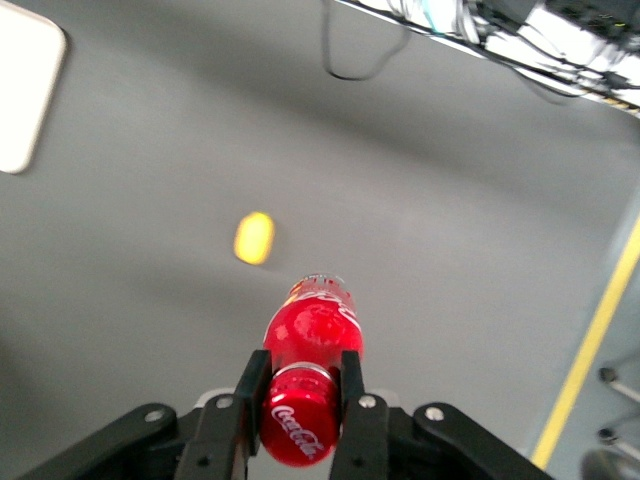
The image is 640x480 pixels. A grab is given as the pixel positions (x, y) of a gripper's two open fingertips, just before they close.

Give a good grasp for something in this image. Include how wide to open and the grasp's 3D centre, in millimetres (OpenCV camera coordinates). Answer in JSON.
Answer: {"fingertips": [[236, 231], [276, 244]], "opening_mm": 71, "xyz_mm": [-114, -4, 648]}

